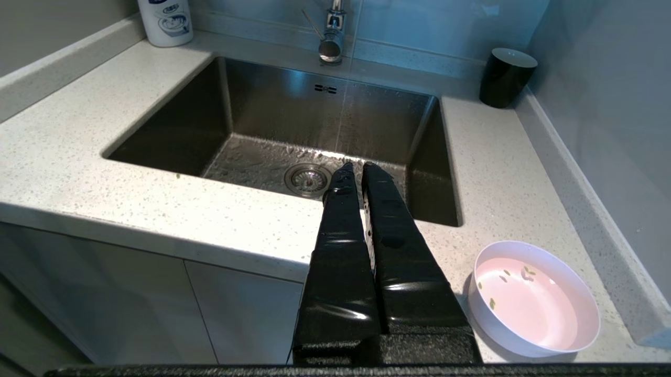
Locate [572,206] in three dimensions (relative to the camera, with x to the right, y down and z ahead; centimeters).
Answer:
(33.9, 2.0, 48.6)

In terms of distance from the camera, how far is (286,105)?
79.8cm

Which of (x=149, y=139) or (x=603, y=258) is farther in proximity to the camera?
(x=149, y=139)

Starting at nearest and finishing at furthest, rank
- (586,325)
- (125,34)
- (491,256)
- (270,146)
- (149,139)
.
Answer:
(586,325) → (491,256) → (149,139) → (125,34) → (270,146)

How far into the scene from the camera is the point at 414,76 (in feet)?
2.52

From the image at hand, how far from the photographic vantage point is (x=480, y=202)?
48.6 cm

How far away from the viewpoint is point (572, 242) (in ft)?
1.48

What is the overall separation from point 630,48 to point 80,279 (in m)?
0.85

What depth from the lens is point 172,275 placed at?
460 millimetres

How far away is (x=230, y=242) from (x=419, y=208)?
0.41 metres

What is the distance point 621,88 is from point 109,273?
2.471 ft

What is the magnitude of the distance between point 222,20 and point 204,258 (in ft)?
2.08

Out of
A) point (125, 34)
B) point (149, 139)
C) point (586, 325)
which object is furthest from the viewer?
point (125, 34)

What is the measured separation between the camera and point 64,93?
21.49 inches

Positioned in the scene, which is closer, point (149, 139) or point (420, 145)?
point (149, 139)

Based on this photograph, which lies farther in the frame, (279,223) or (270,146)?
(270,146)

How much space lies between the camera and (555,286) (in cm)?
36.4

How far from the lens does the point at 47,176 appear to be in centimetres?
41.7

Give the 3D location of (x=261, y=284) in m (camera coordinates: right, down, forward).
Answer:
(-0.093, 0.114, 0.420)

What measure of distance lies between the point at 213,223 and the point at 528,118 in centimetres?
60.5

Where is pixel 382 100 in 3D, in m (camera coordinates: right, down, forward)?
(0.104, -0.205, 0.757)

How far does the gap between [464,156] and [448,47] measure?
33.8 centimetres

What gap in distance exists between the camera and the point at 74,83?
570 millimetres
